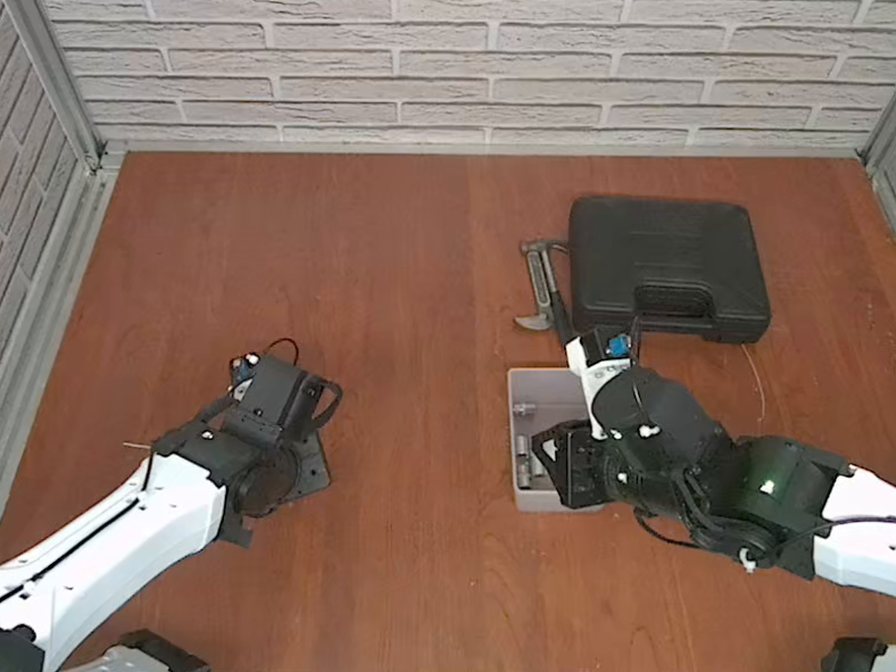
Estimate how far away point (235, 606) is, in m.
0.827
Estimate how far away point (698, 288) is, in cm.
100.1
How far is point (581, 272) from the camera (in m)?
1.037
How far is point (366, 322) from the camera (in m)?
1.044
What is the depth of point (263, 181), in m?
1.203
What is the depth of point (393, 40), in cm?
112.6
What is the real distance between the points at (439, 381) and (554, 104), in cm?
45.9
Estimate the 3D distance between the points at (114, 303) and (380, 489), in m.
0.435
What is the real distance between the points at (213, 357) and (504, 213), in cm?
43.6
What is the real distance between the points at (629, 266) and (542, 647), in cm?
45.3
